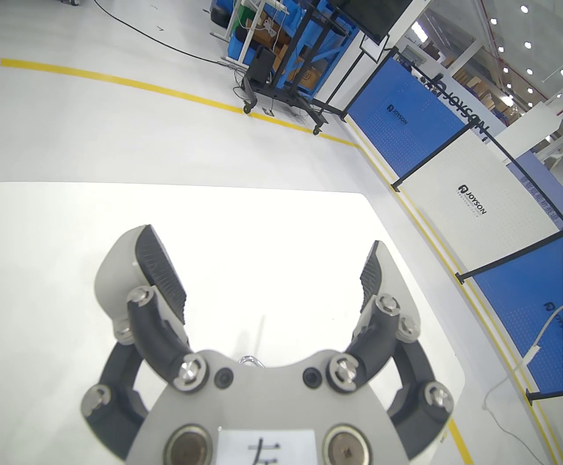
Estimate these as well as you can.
Next: point 174,175 or point 473,315, which is closer to the camera?
Answer:
point 174,175
Depth to point 279,2, please. I need it in m.
Answer:
2.03 m
Of point 67,325 and point 450,119, which sits deeper in the scene?
Answer:
point 450,119
